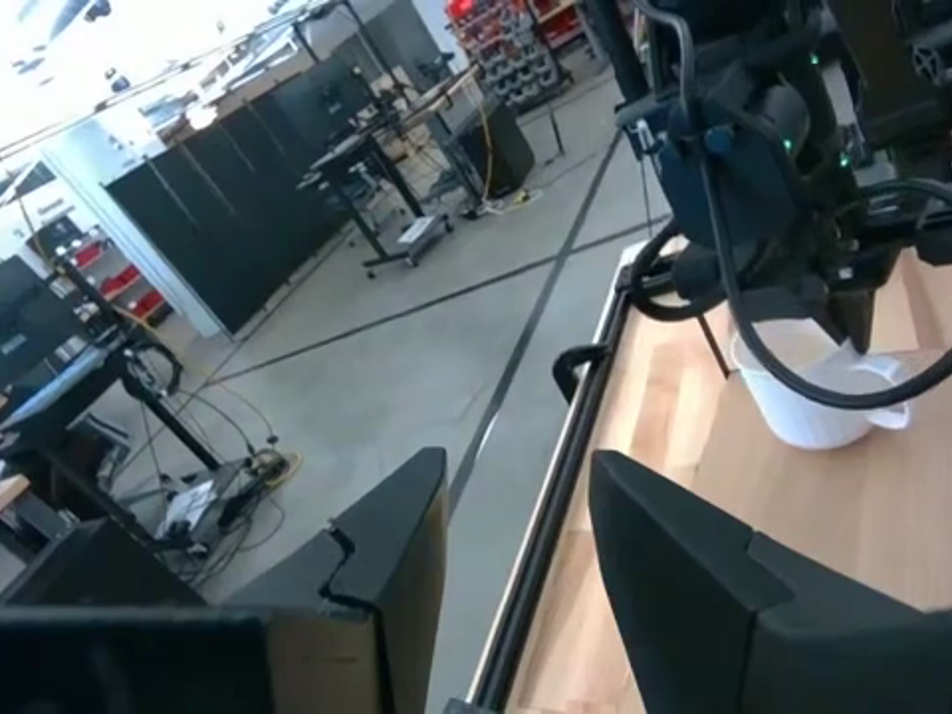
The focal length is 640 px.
What is the lateral distance, with direction, from the gripper tips to the small white mug at (816, 427) (cm)? A rough figure will do. Answer: right 23
Fingertips: closer than 17 cm to the handle at (867, 365)? Answer yes or no. Answer: No
How much further along its pointing direction must the tool tip go to reach the level of the small white mug at (816, 427) (cm)? A rough figure will do. Answer: 30
